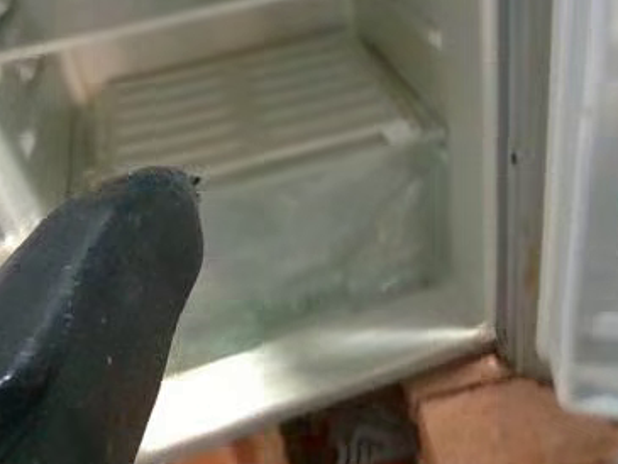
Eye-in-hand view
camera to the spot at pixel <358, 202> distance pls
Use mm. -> Approximately 733mm.
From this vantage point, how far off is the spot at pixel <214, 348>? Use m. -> Approximately 0.796m.
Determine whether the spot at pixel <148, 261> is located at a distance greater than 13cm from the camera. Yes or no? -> No.
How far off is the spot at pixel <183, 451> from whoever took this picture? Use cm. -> Approximately 74.6cm.
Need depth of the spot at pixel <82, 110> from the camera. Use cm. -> Approximately 80.2cm.
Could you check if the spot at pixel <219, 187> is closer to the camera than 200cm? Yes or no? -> Yes.
